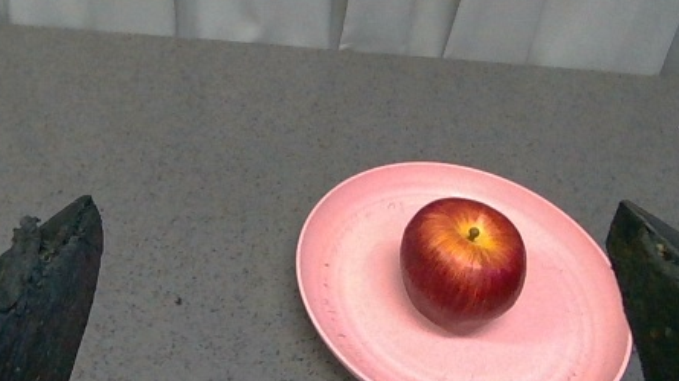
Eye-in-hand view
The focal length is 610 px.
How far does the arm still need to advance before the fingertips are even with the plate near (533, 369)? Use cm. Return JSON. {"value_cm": 17}
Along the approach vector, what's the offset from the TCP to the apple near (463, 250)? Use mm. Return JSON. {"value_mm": 200}
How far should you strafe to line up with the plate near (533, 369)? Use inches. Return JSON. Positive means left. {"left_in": -6}
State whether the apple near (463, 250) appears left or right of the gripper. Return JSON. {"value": "right"}
